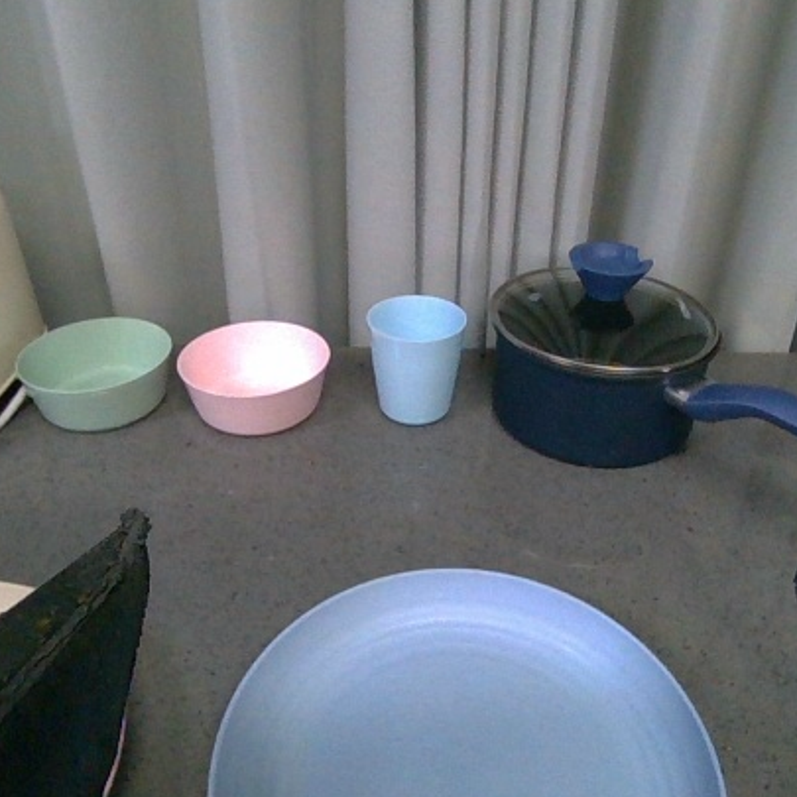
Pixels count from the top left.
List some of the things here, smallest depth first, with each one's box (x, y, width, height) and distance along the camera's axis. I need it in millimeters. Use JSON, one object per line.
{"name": "light blue cup", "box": [366, 295, 100, 130], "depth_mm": 564}
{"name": "pink bowl", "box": [177, 321, 154, 114], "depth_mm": 648}
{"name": "green bowl", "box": [16, 317, 157, 114], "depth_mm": 655}

